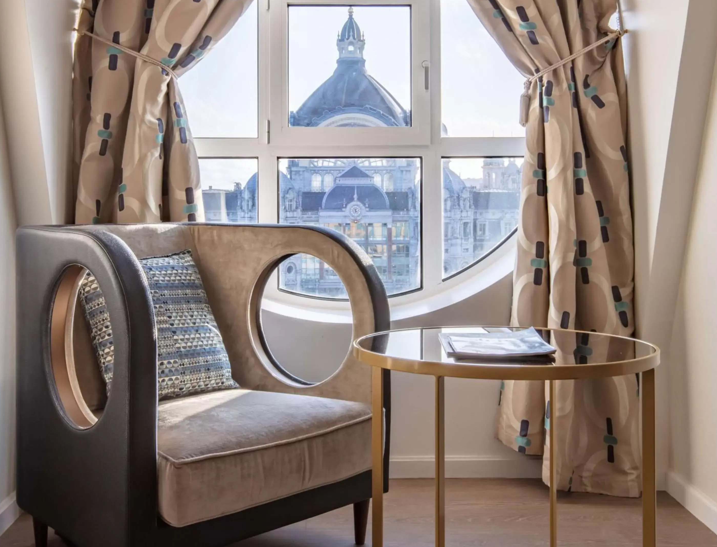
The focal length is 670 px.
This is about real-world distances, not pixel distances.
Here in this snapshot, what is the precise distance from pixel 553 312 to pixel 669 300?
35 centimetres

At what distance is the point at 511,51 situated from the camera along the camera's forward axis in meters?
2.10

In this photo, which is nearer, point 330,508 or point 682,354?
point 330,508

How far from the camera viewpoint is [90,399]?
5.20ft

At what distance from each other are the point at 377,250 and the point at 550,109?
76 cm

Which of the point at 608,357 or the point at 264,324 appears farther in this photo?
the point at 264,324

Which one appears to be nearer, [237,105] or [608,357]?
[608,357]

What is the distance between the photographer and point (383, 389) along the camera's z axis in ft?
4.84

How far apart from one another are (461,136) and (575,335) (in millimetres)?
1176

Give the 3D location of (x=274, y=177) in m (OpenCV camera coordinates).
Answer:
(-0.30, -0.34, 2.37)

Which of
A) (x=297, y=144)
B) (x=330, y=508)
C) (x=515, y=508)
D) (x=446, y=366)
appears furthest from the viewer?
(x=297, y=144)

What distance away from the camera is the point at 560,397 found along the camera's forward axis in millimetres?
1992

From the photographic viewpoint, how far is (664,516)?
186 cm

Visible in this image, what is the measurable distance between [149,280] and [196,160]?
609mm

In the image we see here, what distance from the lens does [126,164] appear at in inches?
78.3

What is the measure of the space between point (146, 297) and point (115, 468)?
0.31m

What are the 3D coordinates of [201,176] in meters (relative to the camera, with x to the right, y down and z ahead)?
(-0.56, -0.35, 2.40)

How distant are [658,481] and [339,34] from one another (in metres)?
1.83

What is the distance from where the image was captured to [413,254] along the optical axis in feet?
7.91

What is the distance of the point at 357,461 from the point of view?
4.87ft

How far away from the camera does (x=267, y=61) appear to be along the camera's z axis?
93.4 inches

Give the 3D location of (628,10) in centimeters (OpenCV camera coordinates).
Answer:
(82, -80, 204)

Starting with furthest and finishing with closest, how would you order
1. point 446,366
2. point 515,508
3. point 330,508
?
point 515,508
point 330,508
point 446,366
